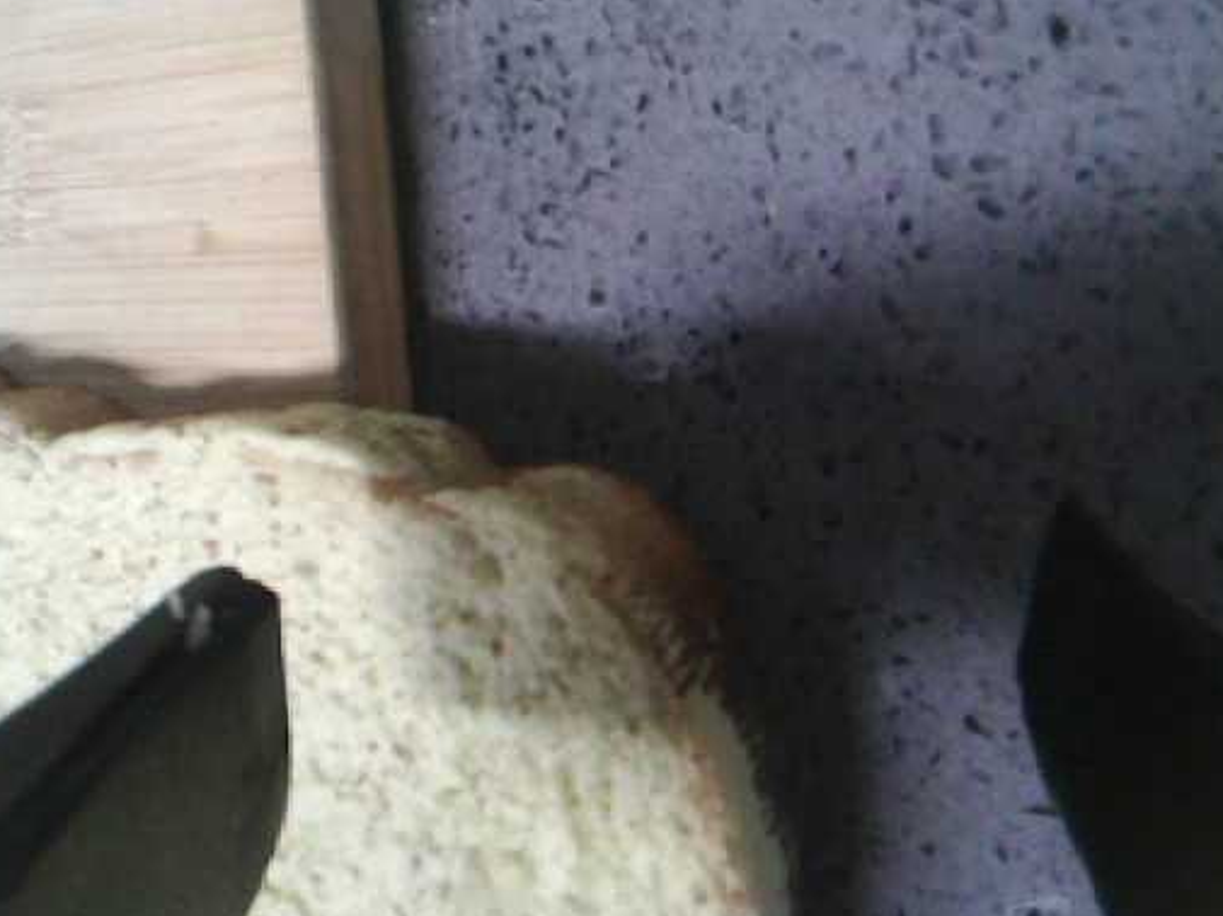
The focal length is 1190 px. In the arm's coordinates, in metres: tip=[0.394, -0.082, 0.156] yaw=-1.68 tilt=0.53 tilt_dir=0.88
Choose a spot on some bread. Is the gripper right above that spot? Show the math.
Bread: at (519, 752)
Where the gripper would land: (804, 530)
Gap right in the picture ≈ -0.025 m
Gap up in the picture ≈ -0.021 m
Picture right, in the arm's axes = (cos(yaw), sin(yaw)) = (cos(-1.68), sin(-1.68)) = (-0.109, -0.994)
Picture up, in the arm's axes = (-sin(yaw), cos(yaw)) = (0.994, -0.109)
Move = gap right × picture right + gap up × picture up = -0.025 × (-0.109, -0.994) + (-0.021) × (0.994, -0.109) = (-0.018, 0.027) m
Goal = tip + move = (0.394, -0.082) + (-0.018, 0.027) = (0.376, -0.055) m
Length of the move = √((-0.018)² + 0.027²) = 0.032 m
Lined up (within 0.02 m)? 0.032 ≥ 0.02, so no
